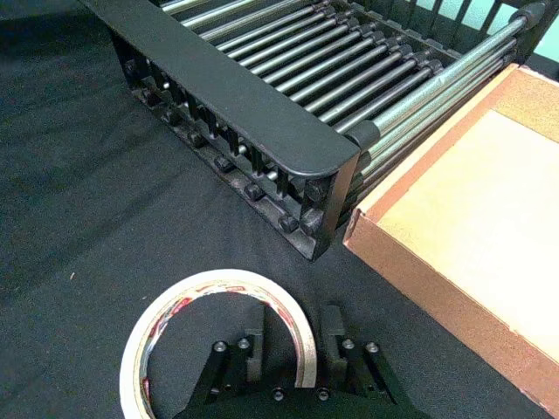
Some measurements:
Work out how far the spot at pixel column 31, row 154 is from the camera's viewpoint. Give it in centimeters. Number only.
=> 24.9
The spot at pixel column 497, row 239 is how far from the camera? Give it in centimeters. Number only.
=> 21.6
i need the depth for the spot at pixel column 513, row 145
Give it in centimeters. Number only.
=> 26.5
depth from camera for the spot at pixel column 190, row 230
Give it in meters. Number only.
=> 0.216
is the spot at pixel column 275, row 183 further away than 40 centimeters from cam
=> No.
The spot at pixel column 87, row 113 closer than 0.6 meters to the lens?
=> Yes.
